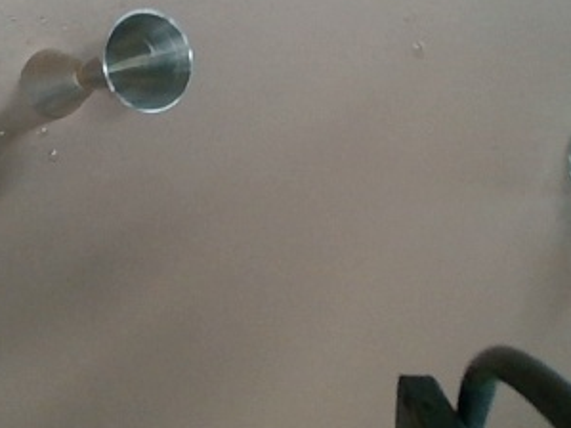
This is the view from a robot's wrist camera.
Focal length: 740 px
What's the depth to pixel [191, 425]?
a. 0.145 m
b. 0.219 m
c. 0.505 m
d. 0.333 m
c
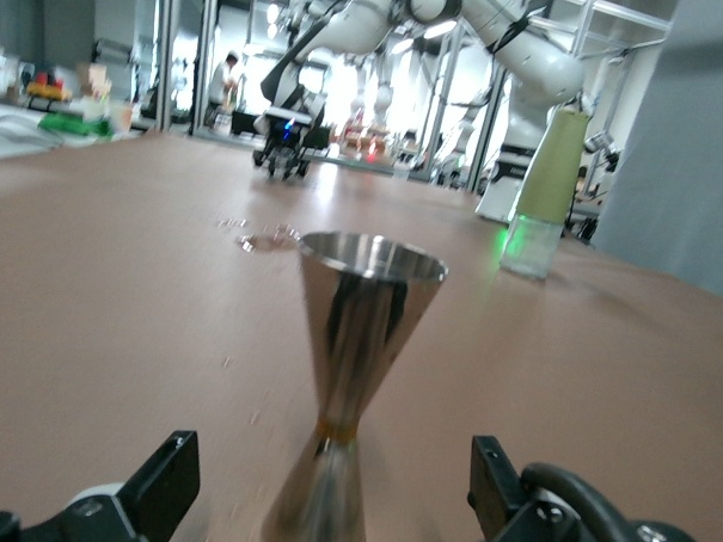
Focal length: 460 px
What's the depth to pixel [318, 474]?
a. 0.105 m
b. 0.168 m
b
